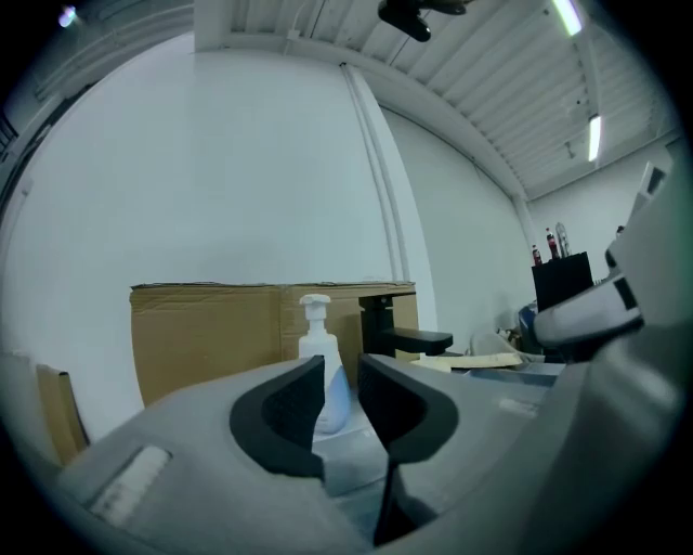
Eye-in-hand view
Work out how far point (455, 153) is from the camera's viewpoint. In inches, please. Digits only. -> 54.1
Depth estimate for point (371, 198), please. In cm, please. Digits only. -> 44.9
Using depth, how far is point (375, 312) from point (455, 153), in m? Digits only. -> 2.180
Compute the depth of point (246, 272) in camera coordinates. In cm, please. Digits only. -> 28.2
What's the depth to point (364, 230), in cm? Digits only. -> 41.0
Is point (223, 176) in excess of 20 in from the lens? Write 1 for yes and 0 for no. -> 0
